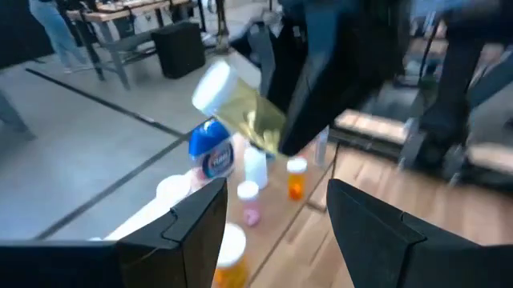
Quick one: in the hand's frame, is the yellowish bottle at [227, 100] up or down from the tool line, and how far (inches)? You'd move 1.3 inches up.
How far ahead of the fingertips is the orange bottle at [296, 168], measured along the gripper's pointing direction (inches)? 8.7 inches along the approach axis.
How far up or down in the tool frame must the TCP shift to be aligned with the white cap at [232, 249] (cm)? It's 12.5 centimeters down in the gripper's frame.
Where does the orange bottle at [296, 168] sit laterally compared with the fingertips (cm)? It's 4.1 centimeters to the right.
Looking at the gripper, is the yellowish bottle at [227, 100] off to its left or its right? left
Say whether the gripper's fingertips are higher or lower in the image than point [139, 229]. The gripper's fingertips are higher in the image.
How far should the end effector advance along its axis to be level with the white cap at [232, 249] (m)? Roughly 0.106 meters.
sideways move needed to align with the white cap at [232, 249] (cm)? Looks like 3.5 centimeters to the left.
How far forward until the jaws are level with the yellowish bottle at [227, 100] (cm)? Around 3.7 centimeters forward.
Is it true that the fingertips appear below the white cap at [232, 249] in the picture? No.
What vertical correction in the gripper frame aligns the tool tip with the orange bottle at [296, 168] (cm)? The gripper should go 9.1 centimeters down.
